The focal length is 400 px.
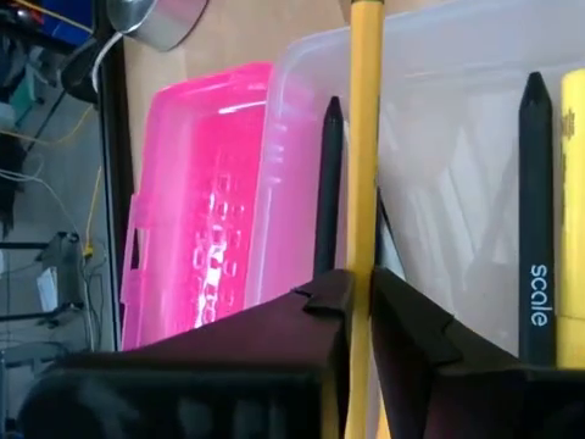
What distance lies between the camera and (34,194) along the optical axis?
12.847 ft

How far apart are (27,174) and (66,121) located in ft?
3.609

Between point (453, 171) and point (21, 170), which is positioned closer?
point (453, 171)

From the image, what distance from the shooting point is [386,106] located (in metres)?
0.173

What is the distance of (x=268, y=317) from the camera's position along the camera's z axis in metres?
0.068

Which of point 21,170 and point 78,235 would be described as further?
point 21,170

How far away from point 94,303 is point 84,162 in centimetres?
109.2

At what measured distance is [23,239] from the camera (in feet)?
13.161

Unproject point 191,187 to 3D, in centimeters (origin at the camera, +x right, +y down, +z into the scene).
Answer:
(-7.0, -2.3, 28.0)

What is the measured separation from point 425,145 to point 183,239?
0.185 metres

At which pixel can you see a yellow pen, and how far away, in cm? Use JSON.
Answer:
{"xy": [580, 209], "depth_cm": 11.4}

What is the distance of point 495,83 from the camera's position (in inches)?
5.54

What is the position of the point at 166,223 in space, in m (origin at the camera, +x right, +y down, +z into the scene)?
(-0.089, 0.003, 0.282)

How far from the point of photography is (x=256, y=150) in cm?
23.3

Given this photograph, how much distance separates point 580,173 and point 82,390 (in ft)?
0.445

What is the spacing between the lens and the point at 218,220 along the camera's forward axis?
0.257 m

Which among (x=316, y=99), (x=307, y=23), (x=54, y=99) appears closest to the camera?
(x=316, y=99)

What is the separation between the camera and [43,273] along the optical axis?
314.2cm
